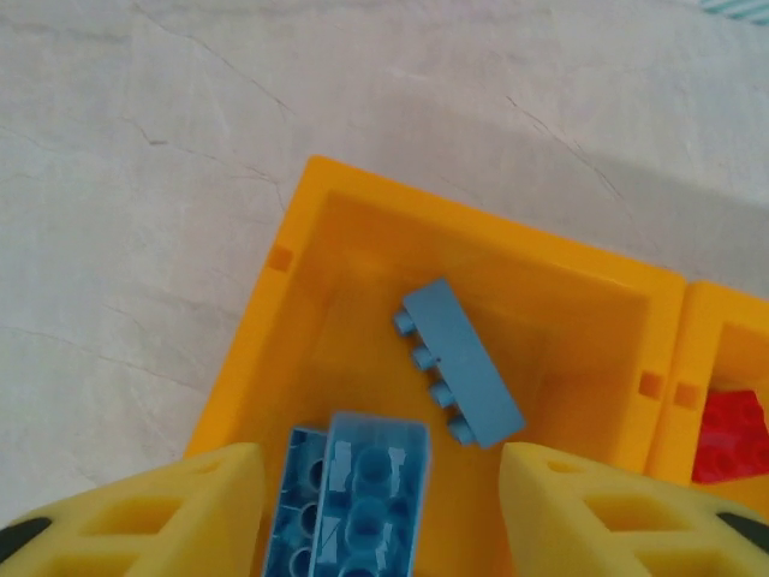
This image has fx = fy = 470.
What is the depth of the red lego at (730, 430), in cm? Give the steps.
Actual span ~ 3.3 cm
Endpoints: (730, 392), (730, 480)
Span in the image = 480 - 392 = 88 px
Depth = focal length * actual span / span in the image = 470 * 3.3 / 88 = 17.6 cm
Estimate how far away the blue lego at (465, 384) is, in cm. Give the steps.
Actual span ~ 6.2 cm
Endpoints: (415, 293), (496, 441)
Span in the image = sqrt((496 - 415)**2 + (441 - 293)**2) = 169 px
Depth = focal length * actual span / span in the image = 470 * 6.2 / 169 = 17.2 cm
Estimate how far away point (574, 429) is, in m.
0.158
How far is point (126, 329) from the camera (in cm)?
21.4
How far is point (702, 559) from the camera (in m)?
0.057
